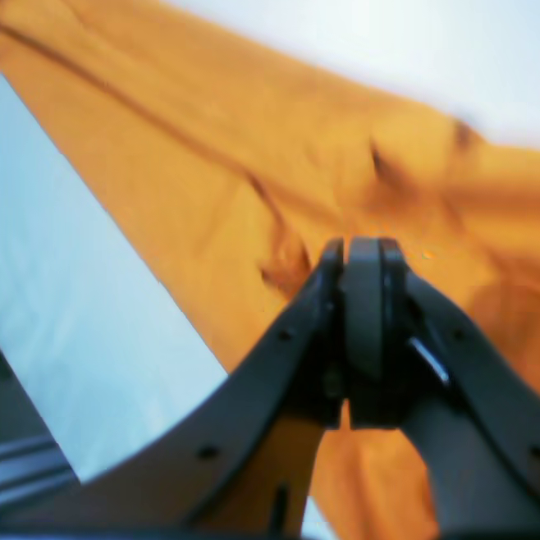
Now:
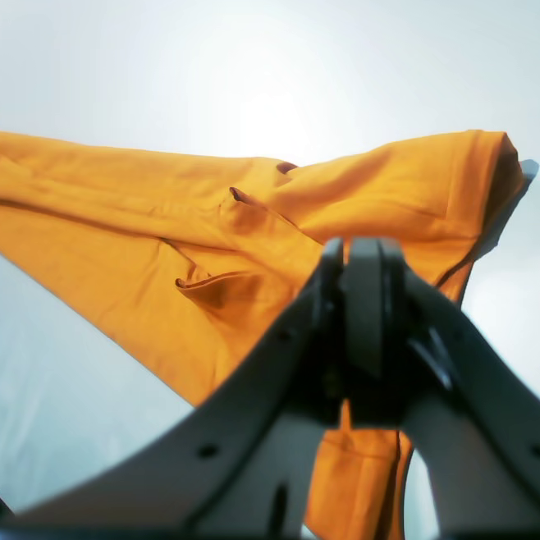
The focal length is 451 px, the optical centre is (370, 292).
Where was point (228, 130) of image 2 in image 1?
[375, 51]
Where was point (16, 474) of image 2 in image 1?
[41, 384]
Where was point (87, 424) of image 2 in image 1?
[123, 369]
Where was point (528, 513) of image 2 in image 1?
on the gripper
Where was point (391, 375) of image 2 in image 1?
on the gripper
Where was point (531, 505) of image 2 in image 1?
on the gripper
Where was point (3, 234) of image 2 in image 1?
[41, 90]
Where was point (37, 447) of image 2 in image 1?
[65, 366]
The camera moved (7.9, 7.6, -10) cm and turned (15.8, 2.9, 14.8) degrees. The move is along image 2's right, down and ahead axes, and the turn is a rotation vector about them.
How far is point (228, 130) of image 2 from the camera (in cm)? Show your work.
In image 1: (375, 51)
Lens distortion: small
Without the rotation = (375, 51) rotated by (-15.8, -2.9, -14.8) degrees = (312, 200)
Disparity in x = 312 - 228 = 84 px
Pixels from centre = 312 - 370 = -58 px
Depth = (focal length * move right - pixels from centre * move ahead) / disparity = (451 * 7.9 - (-58) * (-10)) / 84 = (3562.9 - 580) / 84 = 2982.9 / 84 = 35.5 cm
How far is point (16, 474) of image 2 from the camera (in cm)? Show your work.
In image 1: (41, 384)
Lens distortion: small
Without the rotation = (41, 384) rotated by (-15.8, -2.9, -14.8) degrees = (15, 635)
Disparity in y = 635 - 474 = 161 px
Pixels from centre = 635 - 292 = 343 px
Depth = (focal length * move down - pixels from centre * move ahead) / disparity = (451 * 7.6 - 343 * (-10)) / 161 = (3427.6 - (-3430)) / 161 = 6857.6 / 161 = 42.6 cm
